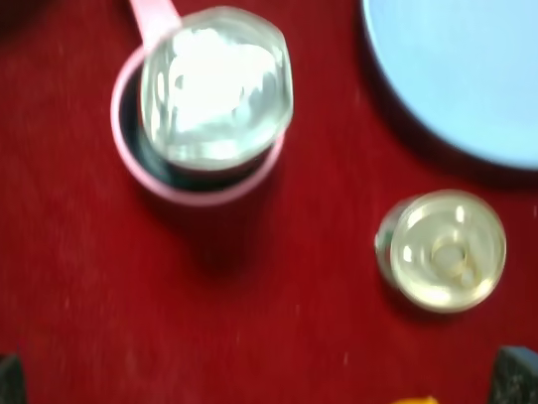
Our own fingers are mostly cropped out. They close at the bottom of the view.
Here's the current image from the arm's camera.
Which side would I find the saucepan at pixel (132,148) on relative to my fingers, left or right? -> left
